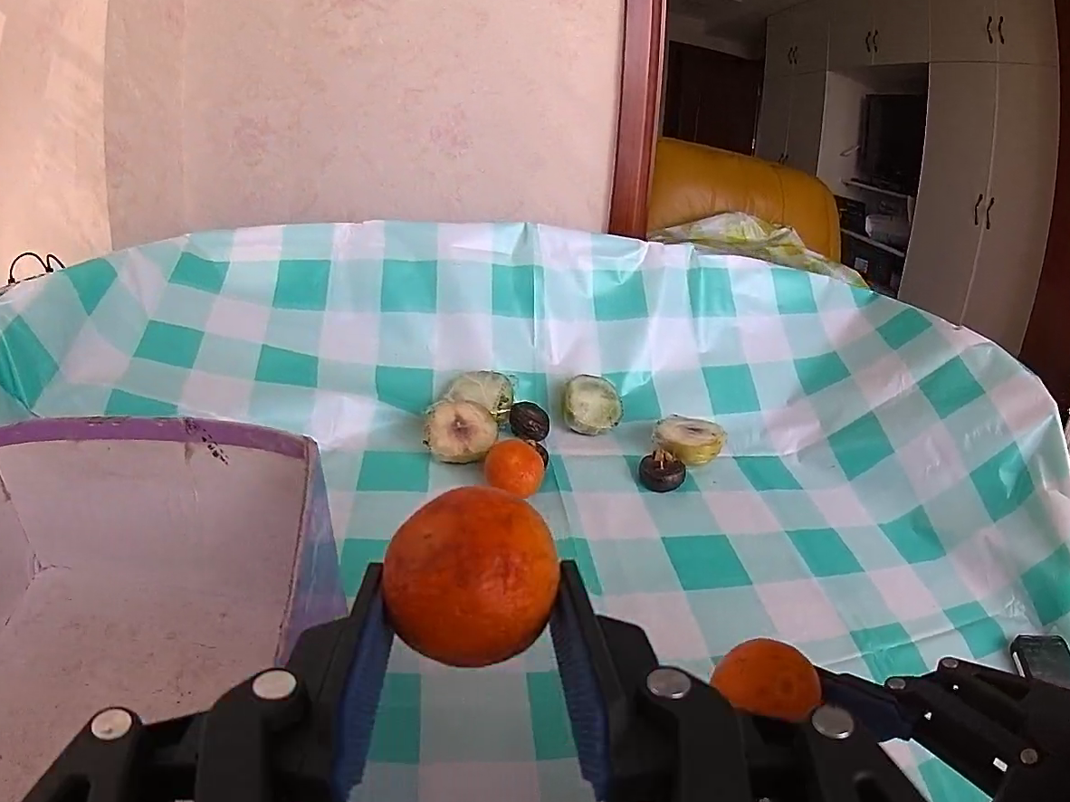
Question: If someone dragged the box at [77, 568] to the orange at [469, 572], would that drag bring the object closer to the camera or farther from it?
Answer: closer

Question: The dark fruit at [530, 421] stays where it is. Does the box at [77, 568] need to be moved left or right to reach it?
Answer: right

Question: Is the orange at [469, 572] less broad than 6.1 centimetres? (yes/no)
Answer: yes

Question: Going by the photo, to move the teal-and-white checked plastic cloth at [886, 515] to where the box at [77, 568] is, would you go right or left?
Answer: left

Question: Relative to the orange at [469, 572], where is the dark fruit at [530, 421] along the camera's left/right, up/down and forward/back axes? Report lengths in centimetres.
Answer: 5.0 centimetres right / 4.3 centimetres up / 39.5 centimetres forward

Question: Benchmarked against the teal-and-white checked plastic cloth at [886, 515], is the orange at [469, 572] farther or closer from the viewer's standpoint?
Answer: closer

